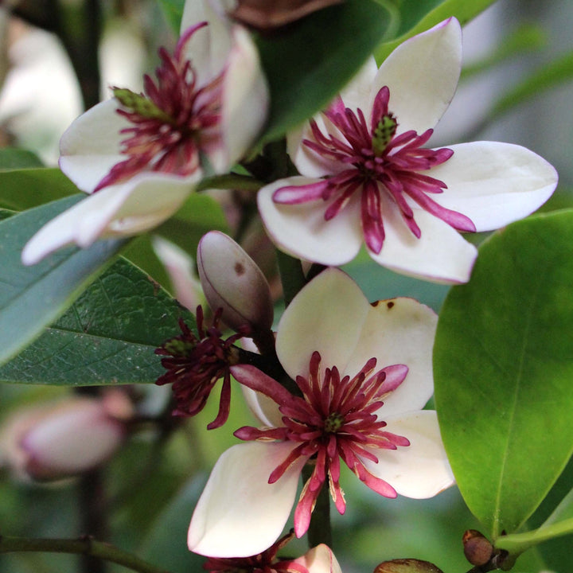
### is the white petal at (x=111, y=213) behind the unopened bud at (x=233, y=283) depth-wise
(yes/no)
No

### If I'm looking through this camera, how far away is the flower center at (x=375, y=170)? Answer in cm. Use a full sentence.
The flower center at (x=375, y=170) sits 15.9 cm from the camera.

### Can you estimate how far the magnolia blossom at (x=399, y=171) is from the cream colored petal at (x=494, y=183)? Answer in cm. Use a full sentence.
The distance separating the cream colored petal at (x=494, y=183) and the magnolia blossom at (x=399, y=171) is roughly 1.4 cm.

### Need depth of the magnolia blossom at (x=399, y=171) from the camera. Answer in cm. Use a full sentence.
Relative to the camera, the magnolia blossom at (x=399, y=171) sits at a depth of 15.9 cm.

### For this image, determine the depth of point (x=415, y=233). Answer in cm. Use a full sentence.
The distance from the camera to point (x=415, y=233) is 15.1 cm.

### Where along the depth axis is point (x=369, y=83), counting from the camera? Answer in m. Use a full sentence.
Seen from the camera, point (x=369, y=83) lies at a depth of 0.166 m.

